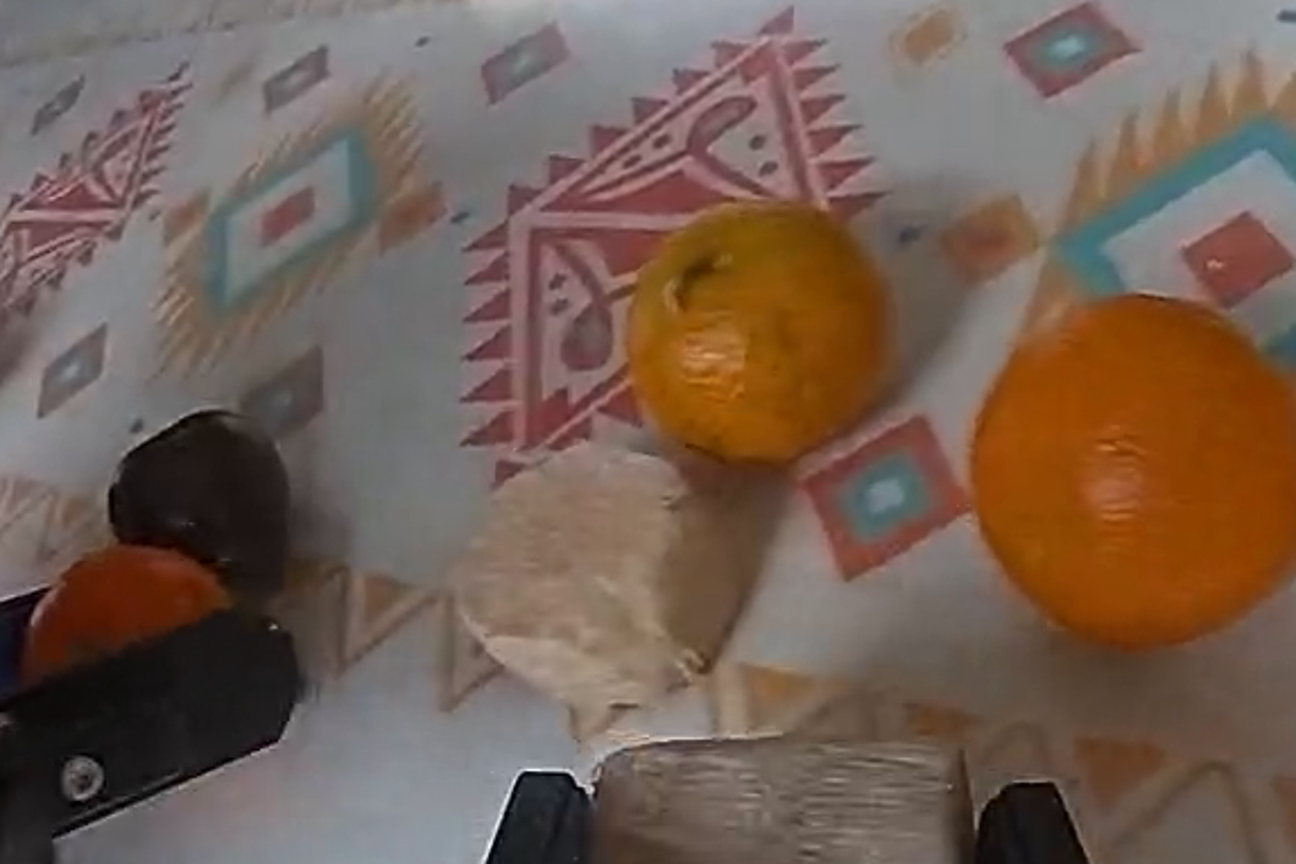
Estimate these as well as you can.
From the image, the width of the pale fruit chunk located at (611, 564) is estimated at 1.3 inches.
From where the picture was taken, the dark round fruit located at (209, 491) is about 7.6 inches away.
